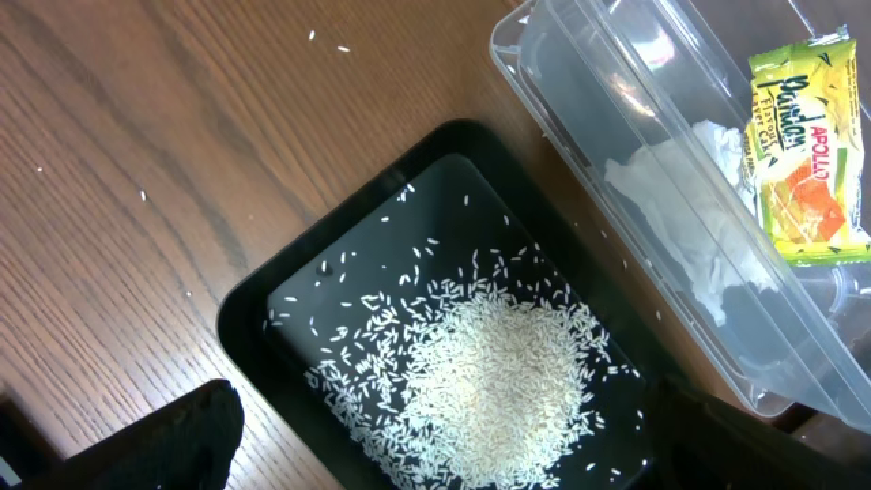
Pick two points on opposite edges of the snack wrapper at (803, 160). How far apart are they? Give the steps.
True span ≈ 13.0 cm
Edges: (794, 45), (811, 263)
Span in the image = √((811 - 794)² + (263 - 45)²) = 219 px
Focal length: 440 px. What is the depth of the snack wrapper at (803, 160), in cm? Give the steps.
Distance = focal length × true span / span in the image = 440 × 13.0 / 219 = 26.1 cm
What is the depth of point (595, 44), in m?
0.21
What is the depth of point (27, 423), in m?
0.25
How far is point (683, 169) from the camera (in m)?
0.22
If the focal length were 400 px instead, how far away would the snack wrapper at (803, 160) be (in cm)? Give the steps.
Distance = focal length × true span / span in the image = 400 × 13.0 / 219 = 23.7 cm
